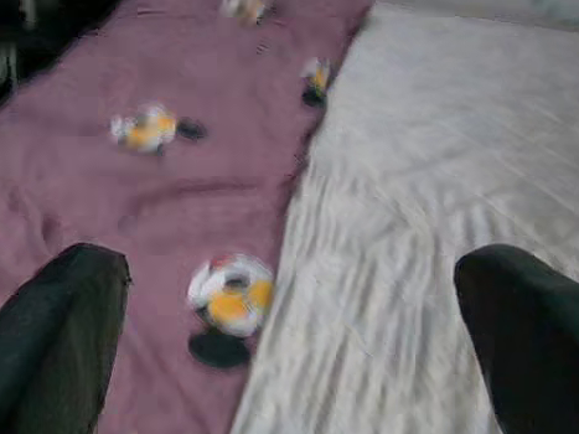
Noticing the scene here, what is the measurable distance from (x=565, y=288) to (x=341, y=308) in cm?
45.1

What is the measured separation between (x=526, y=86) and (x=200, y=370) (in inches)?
32.02

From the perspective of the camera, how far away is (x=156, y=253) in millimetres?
525

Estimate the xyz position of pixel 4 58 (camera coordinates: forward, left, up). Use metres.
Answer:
(1.088, 0.633, 0.351)

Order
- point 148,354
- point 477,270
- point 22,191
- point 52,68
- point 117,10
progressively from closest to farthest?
point 477,270 → point 148,354 → point 22,191 → point 52,68 → point 117,10

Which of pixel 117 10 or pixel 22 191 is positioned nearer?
pixel 22 191

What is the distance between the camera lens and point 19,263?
0.494 m

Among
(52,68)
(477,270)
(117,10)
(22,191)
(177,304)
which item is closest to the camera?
(477,270)

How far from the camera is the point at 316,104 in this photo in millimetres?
790

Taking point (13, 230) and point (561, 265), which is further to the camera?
point (561, 265)

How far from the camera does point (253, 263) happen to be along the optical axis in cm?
53.5

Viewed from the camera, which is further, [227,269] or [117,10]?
[117,10]

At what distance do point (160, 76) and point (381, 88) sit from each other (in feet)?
1.240

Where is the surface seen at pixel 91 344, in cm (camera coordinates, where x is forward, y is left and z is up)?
(7.8, 3.2, -2.0)

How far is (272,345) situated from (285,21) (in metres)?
0.726

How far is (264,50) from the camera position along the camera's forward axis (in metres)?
0.906

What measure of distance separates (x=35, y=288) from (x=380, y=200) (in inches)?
24.09

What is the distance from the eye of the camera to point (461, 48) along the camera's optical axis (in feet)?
3.451

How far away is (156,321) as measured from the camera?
0.458 m

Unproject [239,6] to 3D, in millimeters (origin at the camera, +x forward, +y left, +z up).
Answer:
(1027, 101, 424)

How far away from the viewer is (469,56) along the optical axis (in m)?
1.028

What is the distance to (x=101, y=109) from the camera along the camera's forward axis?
0.739 meters

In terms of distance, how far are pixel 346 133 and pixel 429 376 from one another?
16.39 inches
